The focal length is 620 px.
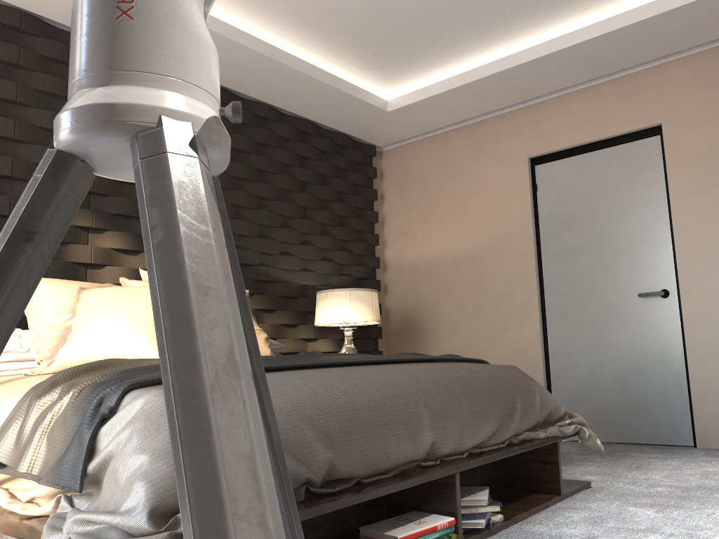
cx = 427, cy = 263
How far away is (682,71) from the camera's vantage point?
4.05 metres

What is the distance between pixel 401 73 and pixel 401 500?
327cm

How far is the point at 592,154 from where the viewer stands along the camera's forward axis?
4433 millimetres

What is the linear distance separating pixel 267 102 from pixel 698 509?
3713mm

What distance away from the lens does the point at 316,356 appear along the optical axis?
8.17 ft

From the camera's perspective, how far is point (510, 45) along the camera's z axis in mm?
4176

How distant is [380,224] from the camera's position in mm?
5509

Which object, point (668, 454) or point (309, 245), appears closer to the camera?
point (668, 454)

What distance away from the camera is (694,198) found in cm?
393

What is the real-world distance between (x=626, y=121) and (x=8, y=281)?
14.2ft

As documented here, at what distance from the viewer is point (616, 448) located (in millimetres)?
3915

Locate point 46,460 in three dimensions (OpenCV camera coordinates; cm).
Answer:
(-96, 50, 156)

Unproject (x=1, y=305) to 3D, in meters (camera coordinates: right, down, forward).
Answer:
(-0.24, 0.02, 0.35)

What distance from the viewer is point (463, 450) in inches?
83.2

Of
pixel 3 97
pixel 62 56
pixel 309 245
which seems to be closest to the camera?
pixel 3 97

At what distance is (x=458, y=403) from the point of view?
214cm

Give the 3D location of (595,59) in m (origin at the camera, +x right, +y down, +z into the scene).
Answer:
(1.10, -1.34, 4.04)

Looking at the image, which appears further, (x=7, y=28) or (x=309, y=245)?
(x=309, y=245)

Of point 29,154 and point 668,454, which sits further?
point 668,454

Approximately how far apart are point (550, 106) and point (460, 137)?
821 mm

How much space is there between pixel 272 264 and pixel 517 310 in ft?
5.96

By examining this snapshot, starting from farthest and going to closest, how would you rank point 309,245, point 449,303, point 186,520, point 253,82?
1. point 449,303
2. point 309,245
3. point 253,82
4. point 186,520

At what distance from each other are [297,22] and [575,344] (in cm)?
282
